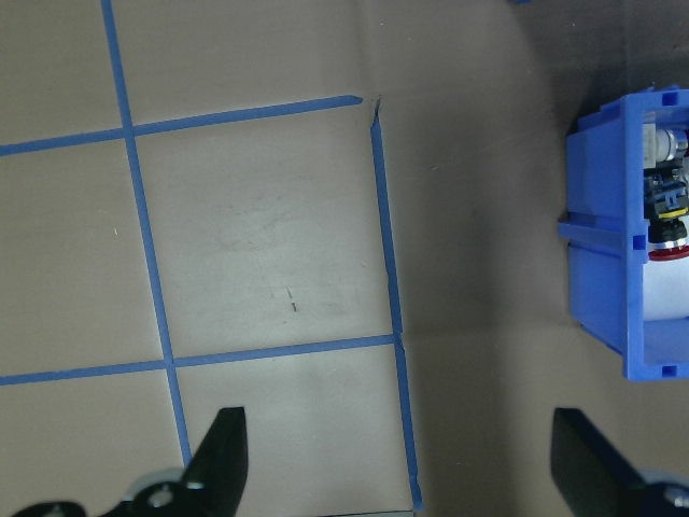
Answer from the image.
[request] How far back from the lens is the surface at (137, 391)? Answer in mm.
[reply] 528 mm.
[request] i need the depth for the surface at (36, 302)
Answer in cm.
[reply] 52 cm.
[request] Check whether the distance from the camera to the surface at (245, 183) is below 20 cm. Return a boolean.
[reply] False
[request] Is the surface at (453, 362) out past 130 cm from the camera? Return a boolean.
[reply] False
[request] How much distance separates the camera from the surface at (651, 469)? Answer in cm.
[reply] 51 cm.
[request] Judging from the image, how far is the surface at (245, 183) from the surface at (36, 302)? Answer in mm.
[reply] 257 mm.
